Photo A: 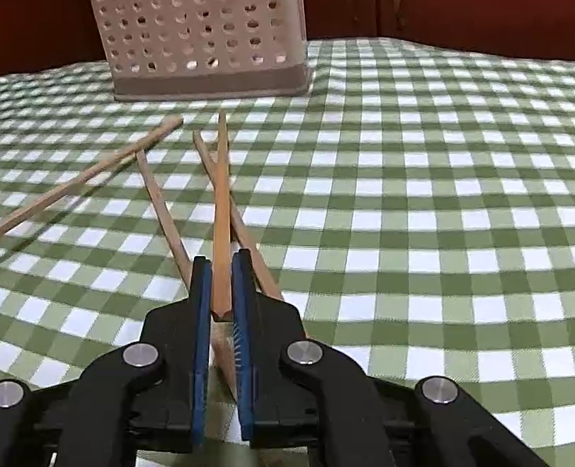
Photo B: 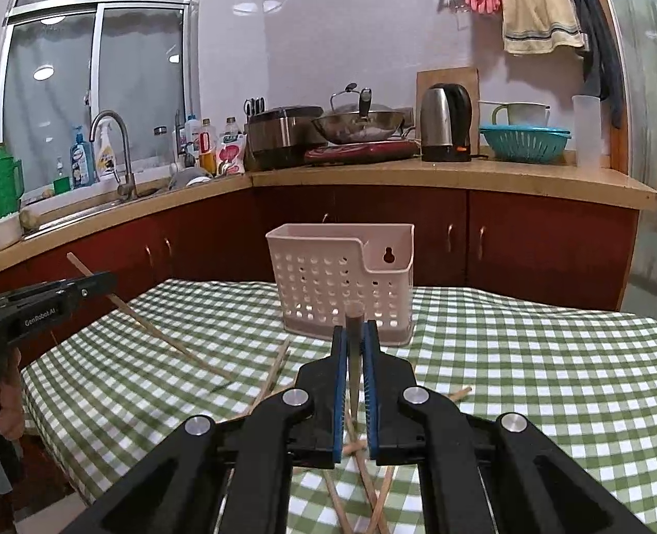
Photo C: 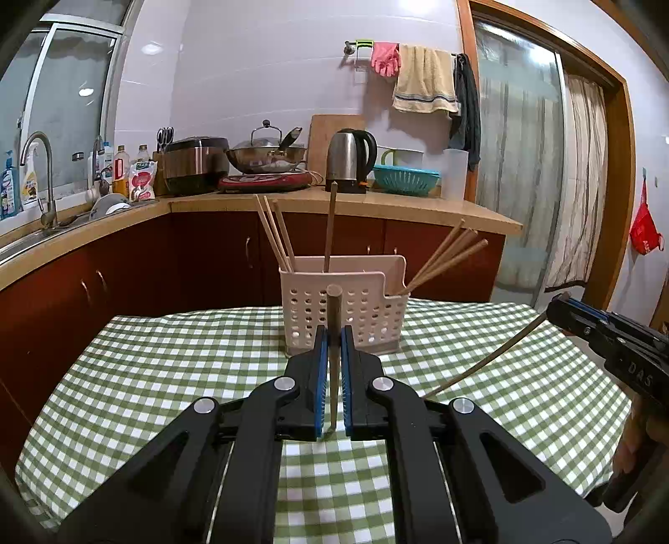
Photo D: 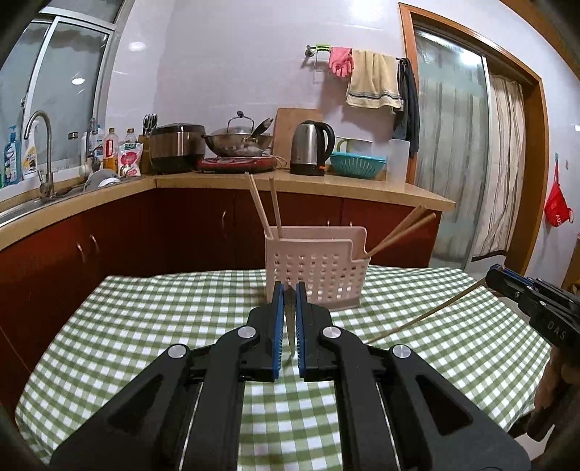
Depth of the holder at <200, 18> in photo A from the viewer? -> Approximately 305mm.
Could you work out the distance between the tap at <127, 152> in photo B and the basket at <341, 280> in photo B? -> Approximately 1174mm.
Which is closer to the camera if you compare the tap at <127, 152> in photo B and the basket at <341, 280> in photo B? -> The basket.
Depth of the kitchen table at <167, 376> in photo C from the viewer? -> Approximately 300mm.
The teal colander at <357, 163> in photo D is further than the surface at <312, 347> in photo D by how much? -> Approximately 841mm.
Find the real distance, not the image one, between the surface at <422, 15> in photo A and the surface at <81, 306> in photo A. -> Approximately 596mm.
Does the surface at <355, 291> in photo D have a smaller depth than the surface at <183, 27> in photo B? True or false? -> True.
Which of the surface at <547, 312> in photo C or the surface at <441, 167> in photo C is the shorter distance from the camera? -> The surface at <547, 312> in photo C.
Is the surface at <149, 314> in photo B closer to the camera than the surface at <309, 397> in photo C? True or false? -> False.
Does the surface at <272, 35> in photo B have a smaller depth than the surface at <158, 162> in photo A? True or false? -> False.
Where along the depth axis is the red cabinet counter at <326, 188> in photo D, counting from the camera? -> Approximately 675mm.
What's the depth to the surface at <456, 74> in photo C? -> Approximately 838mm.
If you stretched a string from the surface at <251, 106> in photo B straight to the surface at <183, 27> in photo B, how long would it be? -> Approximately 768mm.
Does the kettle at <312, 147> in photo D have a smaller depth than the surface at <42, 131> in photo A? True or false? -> False.
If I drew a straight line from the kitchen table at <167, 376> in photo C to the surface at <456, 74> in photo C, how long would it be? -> Approximately 1441mm.
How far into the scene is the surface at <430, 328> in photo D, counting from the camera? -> Approximately 334mm.
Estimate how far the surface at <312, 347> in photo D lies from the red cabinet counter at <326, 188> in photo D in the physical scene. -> Approximately 638mm.
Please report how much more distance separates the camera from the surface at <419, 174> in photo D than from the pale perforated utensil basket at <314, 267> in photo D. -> Approximately 1000mm.
